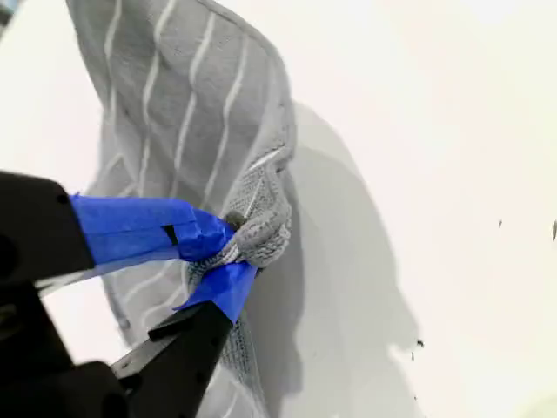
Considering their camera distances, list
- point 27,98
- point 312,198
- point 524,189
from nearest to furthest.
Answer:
point 524,189, point 312,198, point 27,98

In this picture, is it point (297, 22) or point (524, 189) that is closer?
point (524, 189)

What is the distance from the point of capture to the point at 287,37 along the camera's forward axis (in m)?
0.30

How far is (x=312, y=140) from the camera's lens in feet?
0.89

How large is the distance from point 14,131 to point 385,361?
595 mm

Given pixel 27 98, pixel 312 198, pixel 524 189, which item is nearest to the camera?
pixel 524 189

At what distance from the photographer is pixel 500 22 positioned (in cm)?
21.7

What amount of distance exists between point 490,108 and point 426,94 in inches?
1.41

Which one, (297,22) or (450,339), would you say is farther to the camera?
(297,22)

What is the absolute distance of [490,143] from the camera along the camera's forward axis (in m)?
0.22

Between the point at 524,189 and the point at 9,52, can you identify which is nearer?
the point at 524,189

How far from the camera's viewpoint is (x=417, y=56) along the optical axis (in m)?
0.24

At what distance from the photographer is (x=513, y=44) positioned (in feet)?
0.70

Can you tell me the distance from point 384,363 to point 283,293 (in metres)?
0.08

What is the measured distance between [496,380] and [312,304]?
4.29 inches

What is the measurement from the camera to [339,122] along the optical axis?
26.2 centimetres

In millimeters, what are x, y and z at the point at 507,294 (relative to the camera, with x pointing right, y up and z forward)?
(118, -45, 206)

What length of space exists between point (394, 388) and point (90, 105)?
1.450 feet

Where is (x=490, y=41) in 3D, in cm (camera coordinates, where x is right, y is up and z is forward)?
(11.6, 9.3, 21.9)

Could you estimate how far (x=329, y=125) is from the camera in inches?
10.48

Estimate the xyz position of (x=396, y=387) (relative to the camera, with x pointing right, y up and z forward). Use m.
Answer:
(0.066, -0.103, 0.227)

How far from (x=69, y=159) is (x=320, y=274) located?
37.5cm

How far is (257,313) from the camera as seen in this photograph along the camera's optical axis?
0.920ft
